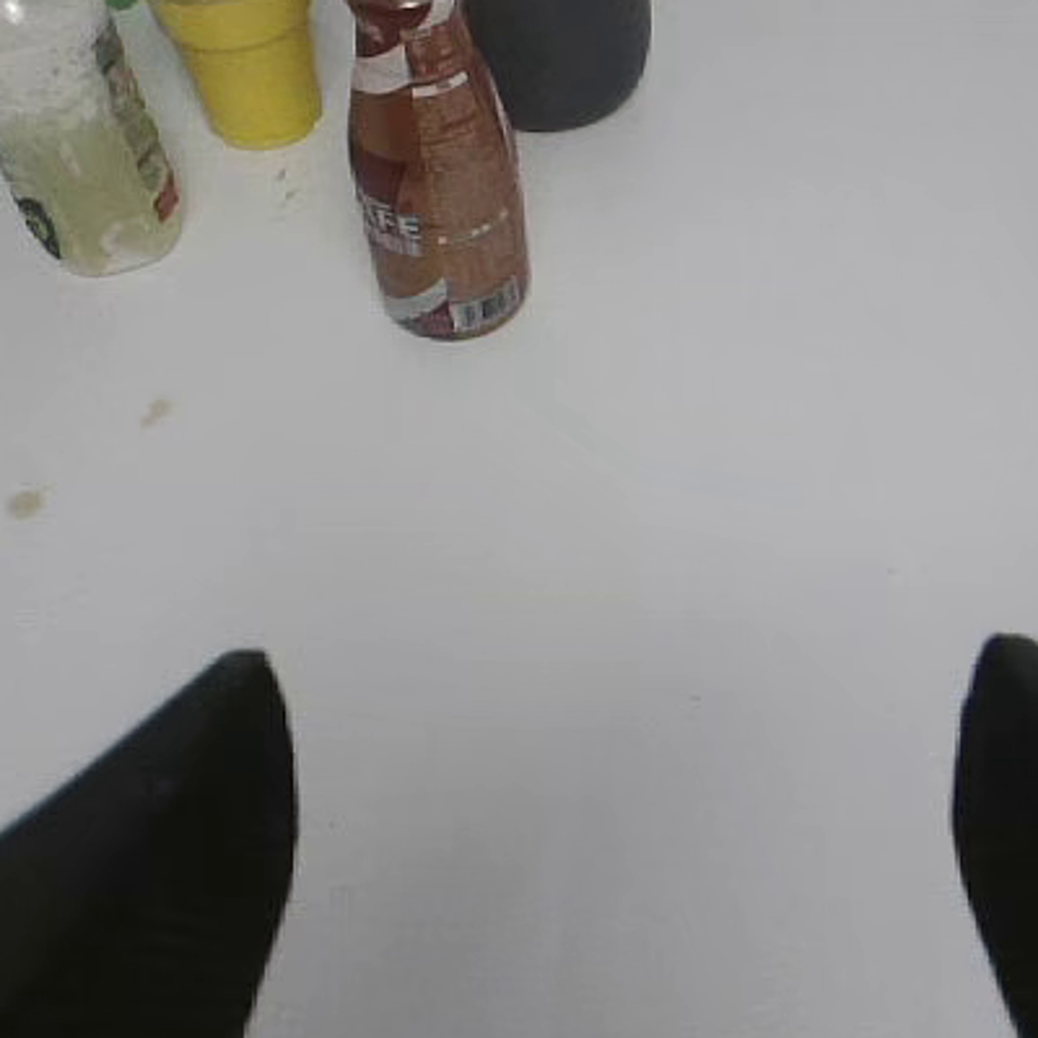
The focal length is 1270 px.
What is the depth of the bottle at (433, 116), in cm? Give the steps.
Physical span ≈ 4.6 cm
Opposite edges: (351, 127), (498, 108)
Apparent span = sqrt((498 - 351)^2 + (127 - 108)^2) = 148 px
Depth = focal length * physical span / apparent span = 1270 * 4.6 / 148 = 39.5 cm
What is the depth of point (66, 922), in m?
0.076
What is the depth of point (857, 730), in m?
0.368
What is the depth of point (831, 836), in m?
0.349
